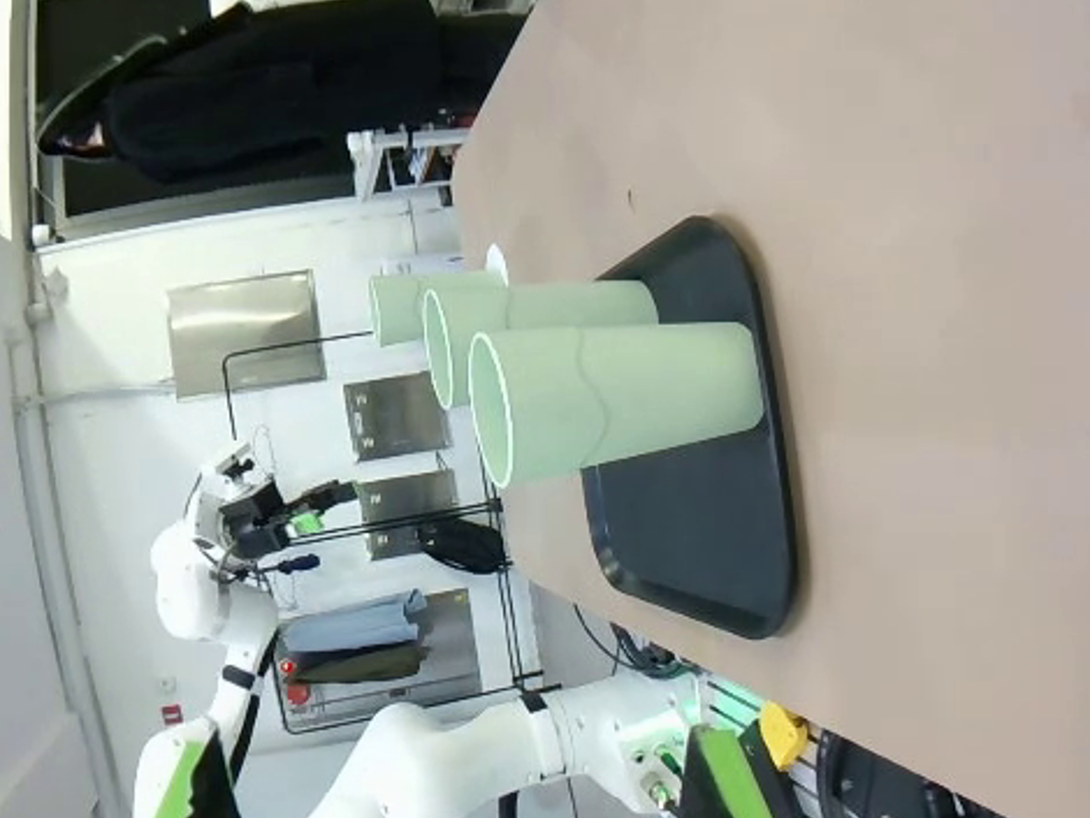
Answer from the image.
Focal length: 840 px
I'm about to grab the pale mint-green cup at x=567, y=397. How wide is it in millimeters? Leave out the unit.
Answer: 70
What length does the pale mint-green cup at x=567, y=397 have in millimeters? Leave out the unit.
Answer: 168
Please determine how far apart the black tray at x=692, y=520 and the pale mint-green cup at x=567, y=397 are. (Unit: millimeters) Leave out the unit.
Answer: 207
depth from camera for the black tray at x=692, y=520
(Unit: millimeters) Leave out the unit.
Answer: 583
